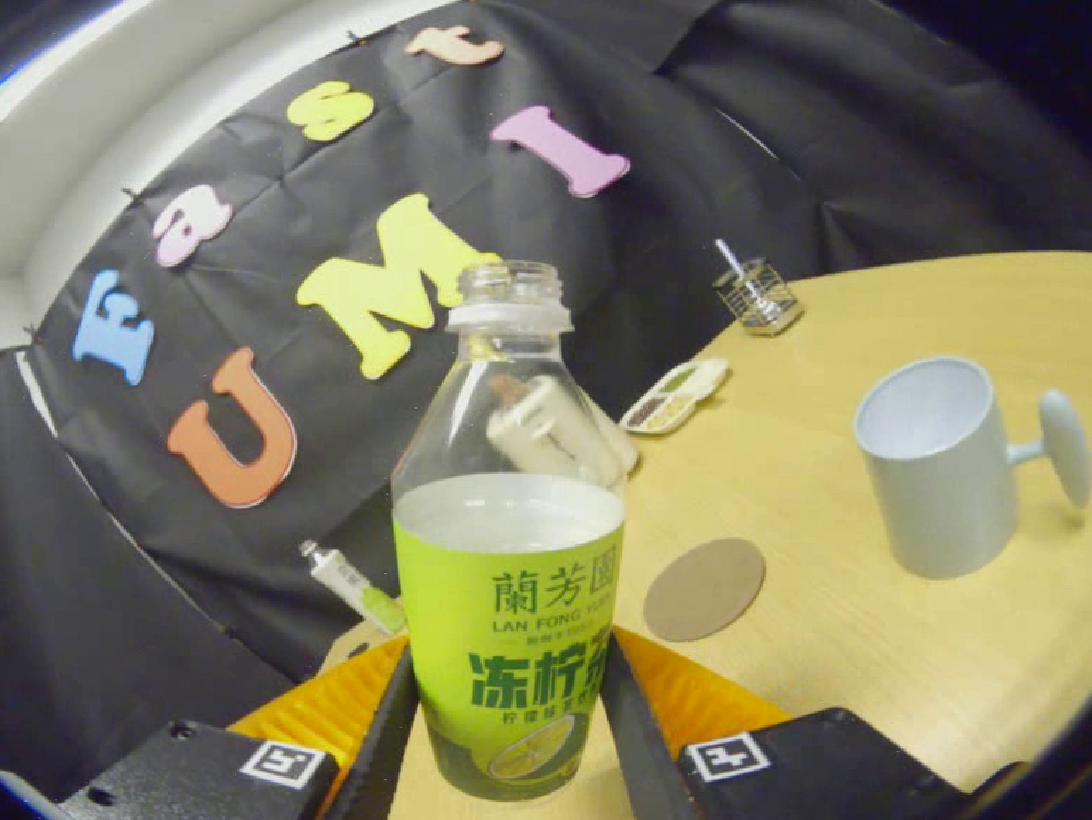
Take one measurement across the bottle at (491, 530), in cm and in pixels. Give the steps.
Actual size ≈ 5.5 cm
Edge pixels: (394, 530), (622, 530)
Size in pixels = 622 − 394 = 228 px
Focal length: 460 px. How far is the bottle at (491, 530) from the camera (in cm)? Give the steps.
Depth = focal length × actual size ÷ size in pixels = 460 × 5.5 ÷ 228 = 11.1 cm
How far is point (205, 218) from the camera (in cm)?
72.9
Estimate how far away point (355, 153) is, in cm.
70.7
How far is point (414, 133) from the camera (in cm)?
70.2
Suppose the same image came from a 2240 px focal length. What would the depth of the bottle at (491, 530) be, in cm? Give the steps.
Depth = focal length × actual size ÷ size in pixels = 2240 × 5.5 ÷ 228 = 54.0 cm
